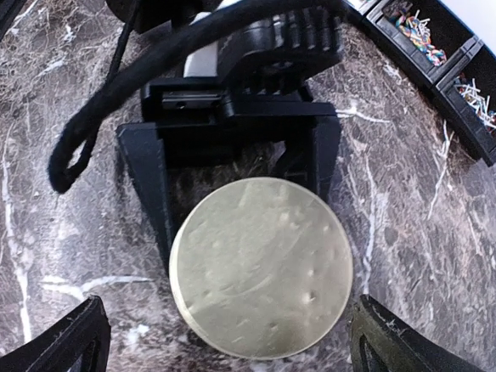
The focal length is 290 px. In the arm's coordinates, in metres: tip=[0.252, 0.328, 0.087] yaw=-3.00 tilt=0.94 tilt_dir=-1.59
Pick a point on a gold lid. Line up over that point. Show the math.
Gold lid: pixel (262, 263)
Going straight down, the gripper lands at: (222, 315)
Offset right in the image ≈ 0.017 m
Offset up in the image ≈ 0.022 m
Image right, in the arm's axes = (cos(yaw), sin(yaw)) = (cos(-3.00), sin(-3.00)) = (-0.990, -0.141)
Image up, in the arm's axes = (-sin(yaw), cos(yaw)) = (0.141, -0.990)
Move = offset right * image right + offset up * image up = 0.017 * (-0.990, -0.141) + 0.022 * (0.141, -0.990) = (-0.014, -0.024) m
New position = tip + move = (0.252, 0.328) + (-0.014, -0.024) = (0.238, 0.304) m
Distance to move = sqrt((-0.014)^2 + (-0.024)^2) = 0.028 m
Lined up before moving (within 0.02 m)? 0.028 >= 0.02, so no
